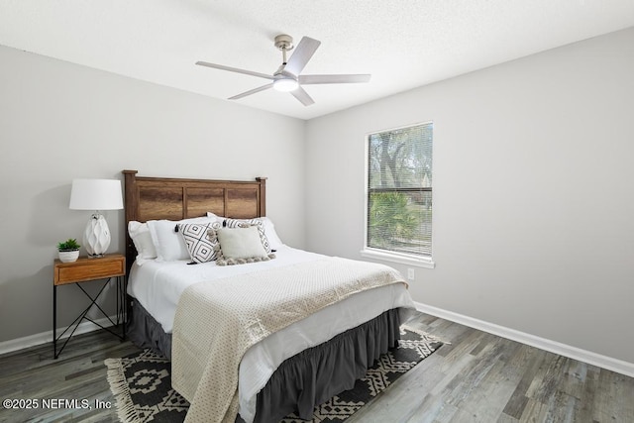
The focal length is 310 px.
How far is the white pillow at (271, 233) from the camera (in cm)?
359.8
